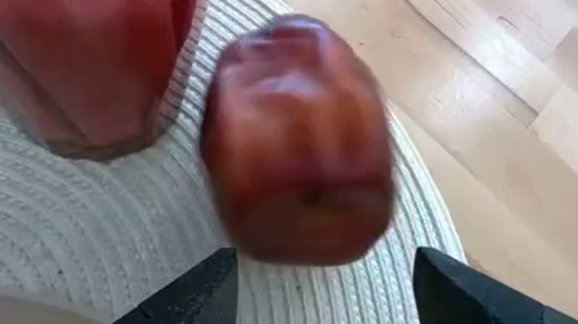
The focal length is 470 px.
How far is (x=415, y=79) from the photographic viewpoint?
8.54 inches

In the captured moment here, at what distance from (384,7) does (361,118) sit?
0.141 metres

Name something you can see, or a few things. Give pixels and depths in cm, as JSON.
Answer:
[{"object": "tumbler", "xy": [51, 23], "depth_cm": 9.4}, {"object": "fruit", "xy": [299, 141], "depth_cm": 10.6}]

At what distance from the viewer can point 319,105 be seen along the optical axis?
0.109 metres

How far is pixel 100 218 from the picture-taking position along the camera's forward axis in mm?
154

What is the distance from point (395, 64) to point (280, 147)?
0.129 metres

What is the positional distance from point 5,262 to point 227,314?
9.0 cm

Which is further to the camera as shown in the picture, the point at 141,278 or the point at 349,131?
the point at 141,278

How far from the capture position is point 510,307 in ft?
0.239

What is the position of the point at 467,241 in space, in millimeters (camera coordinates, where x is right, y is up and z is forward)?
(72, -32, 186)

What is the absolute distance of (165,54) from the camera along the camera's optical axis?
0.385 ft

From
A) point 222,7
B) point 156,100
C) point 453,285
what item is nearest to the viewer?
point 453,285

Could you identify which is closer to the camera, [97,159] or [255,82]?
[255,82]

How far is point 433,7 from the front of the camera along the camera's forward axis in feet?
0.792

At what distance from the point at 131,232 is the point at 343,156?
8.3cm

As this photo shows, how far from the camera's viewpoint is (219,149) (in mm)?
111

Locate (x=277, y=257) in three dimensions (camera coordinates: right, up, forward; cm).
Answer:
(-0.3, -2.5, 12.2)

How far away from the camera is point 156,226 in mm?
157
